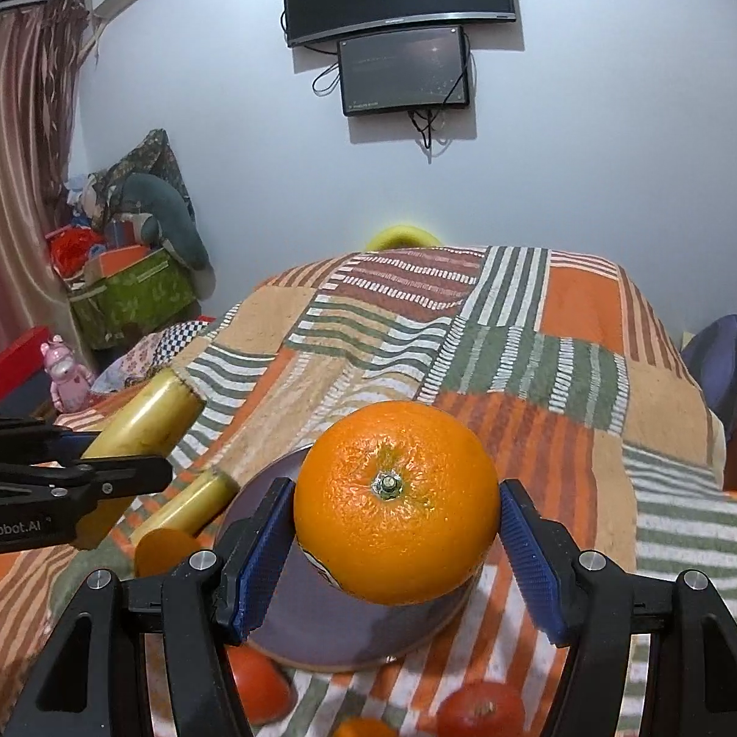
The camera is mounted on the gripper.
<question>Relative to the plate located at x=368, y=637, is the gripped orange located at x=396, y=501 closer to or farther from the camera?</question>
<answer>Closer</answer>
<question>Is the width of the gripped orange located at x=396, y=501 over 1.4 inches?</question>
<answer>Yes</answer>
<question>Which direction on screen, down or up, brings the gripped orange located at x=396, y=501 to the plate located at x=368, y=637?</question>
<answer>Down</answer>
